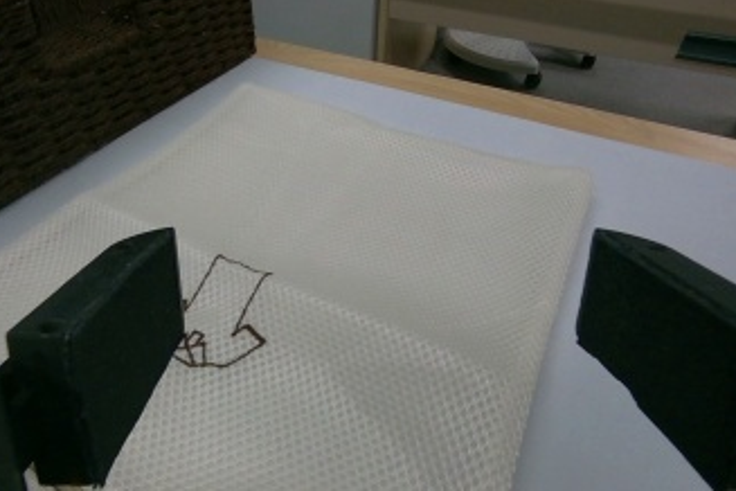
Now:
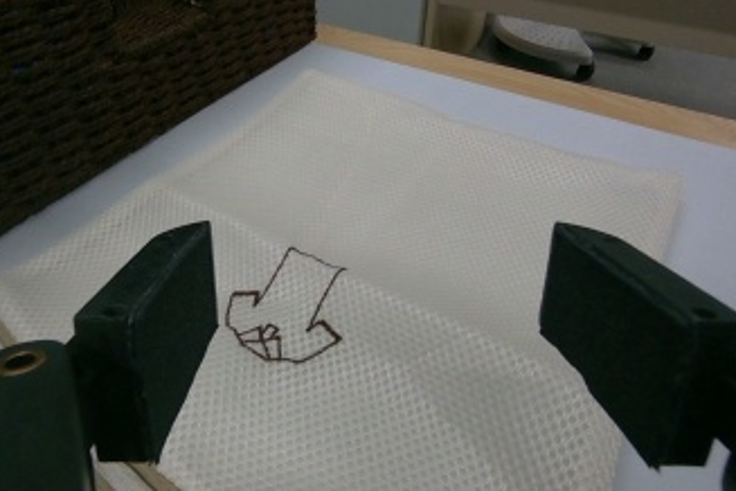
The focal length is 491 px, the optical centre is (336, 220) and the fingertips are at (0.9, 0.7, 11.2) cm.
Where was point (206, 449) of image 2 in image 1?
[126, 456]
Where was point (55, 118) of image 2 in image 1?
out of view
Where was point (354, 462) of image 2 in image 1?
[274, 460]
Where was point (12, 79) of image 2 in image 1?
out of view
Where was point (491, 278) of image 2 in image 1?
[414, 276]
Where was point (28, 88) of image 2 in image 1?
out of view
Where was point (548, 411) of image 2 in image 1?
[458, 398]
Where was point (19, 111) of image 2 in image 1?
out of view
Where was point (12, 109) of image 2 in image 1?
out of view
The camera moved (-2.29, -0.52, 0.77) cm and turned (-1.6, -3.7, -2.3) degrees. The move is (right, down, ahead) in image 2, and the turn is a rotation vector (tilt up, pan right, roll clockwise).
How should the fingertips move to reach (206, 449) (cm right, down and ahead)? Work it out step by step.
Same point in image 1: (126, 456)
Lens distortion: small
Without the rotation = (126, 456) rotated by (1.6, 3.7, 2.3) degrees = (156, 426)
Parallax in x = 156 - 206 = -50 px
Pixels from centre = 156 - 336 = -180 px
Depth = (focal length · move right - pixels from centre · move ahead) / parallax = (491 · (-2.29) - (-180) · 0.77) / (-50) = (-1124.39 - (-138.6)) / (-50) = -985.79 / (-50) = 19.7 cm
Right of the camera = (x - centre x) · depth / focal length = (206 - 336) · 19.7 / 491 = -5.2 cm
Down from the camera = (y - centre y) · depth / focal length = (449 - 220) · 19.7 / 491 = 9.2 cm
From the fingertips = (right, down, depth) - fingertips = (-5.2, 9.2, 19.7) - (0.9, 0.7, 11.2) = (-6.1, 8.5, 8.5) cm
Is that point where the fingertips would close? no
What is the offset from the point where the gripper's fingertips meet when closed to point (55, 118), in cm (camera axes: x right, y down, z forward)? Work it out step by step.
Same point in image 1: out of view, so can't triangulate
Depth by eye ≈ 29.3 cm
Right of the camera ≈ -17.0 cm
Down from the camera ≈ -6.1 cm
From the fingertips = (right, down, depth) - fingertips = (-17.0, -6.1, 29.3) - (0.9, 0.7, 11.2) = (-17.9, -6.8, 18.1) cm
Is that point where the fingertips would close? no
